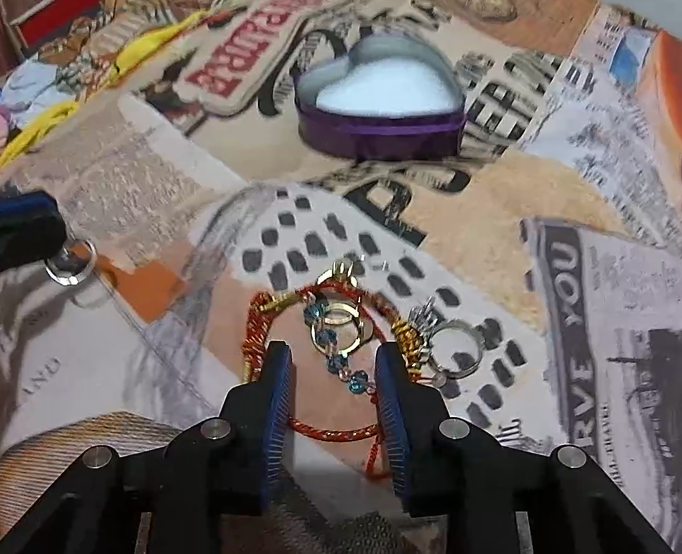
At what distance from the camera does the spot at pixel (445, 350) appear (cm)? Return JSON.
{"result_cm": 14.0}

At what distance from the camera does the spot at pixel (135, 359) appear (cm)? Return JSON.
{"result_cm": 12.0}

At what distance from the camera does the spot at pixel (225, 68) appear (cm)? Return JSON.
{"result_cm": 26.2}

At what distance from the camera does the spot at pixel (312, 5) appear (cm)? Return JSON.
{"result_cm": 31.9}

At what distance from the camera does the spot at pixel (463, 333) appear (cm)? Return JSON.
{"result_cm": 14.4}

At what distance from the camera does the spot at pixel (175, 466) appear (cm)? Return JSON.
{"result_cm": 6.4}

